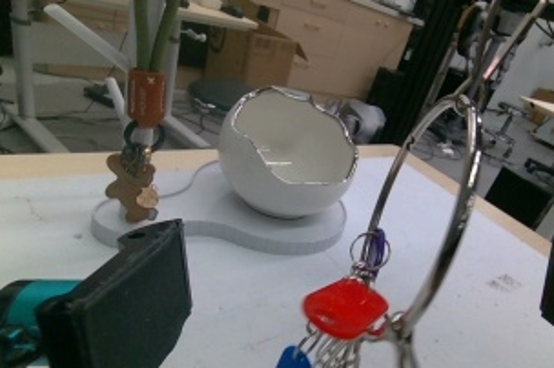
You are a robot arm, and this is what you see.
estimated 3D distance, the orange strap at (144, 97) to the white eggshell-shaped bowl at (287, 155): 7.9 inches
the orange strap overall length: 1.4 inches
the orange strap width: 0.9 inches
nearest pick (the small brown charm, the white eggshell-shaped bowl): the small brown charm
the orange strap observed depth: 9.9 inches
